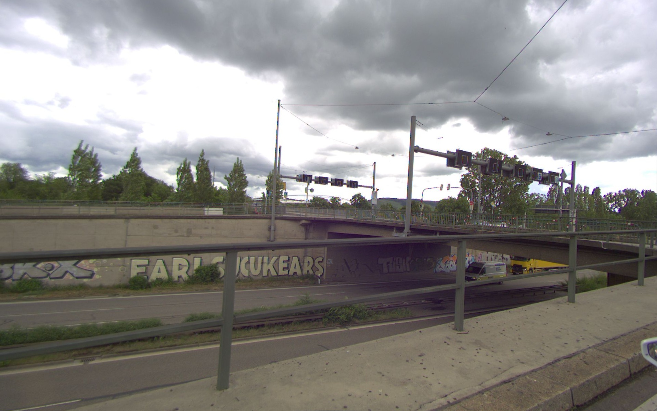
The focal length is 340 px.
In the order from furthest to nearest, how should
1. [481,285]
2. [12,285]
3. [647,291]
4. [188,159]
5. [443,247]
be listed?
[443,247] > [188,159] > [481,285] > [12,285] > [647,291]

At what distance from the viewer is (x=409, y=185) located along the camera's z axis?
25.1 m

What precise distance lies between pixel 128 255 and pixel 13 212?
11.3 metres

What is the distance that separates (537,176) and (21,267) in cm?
4542

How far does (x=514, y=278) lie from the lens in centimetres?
4385

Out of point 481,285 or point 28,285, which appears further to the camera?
point 481,285

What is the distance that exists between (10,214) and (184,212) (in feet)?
46.2

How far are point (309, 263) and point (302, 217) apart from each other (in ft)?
17.0

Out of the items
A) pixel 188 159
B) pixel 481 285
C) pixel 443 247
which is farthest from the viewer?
pixel 443 247

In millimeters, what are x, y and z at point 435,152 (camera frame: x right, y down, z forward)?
(8234, -4180, 26696)

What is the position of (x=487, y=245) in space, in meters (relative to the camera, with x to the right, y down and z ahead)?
(9.88, 2.24, 21.29)

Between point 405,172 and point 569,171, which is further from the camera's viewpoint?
point 569,171

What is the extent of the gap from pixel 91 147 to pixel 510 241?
155 feet

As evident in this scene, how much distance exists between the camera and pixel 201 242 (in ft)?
105

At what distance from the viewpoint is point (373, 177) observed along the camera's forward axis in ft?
211

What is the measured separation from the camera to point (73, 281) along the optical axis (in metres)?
27.0

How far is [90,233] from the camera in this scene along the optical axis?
90.5 ft

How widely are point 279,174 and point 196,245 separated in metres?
24.5

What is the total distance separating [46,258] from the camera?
26190 mm

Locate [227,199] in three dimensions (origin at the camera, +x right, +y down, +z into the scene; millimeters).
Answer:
(-13651, -1099, 44219)

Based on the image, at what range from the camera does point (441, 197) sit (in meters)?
74.6

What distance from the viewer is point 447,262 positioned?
1957 inches

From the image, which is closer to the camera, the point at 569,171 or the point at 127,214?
the point at 127,214
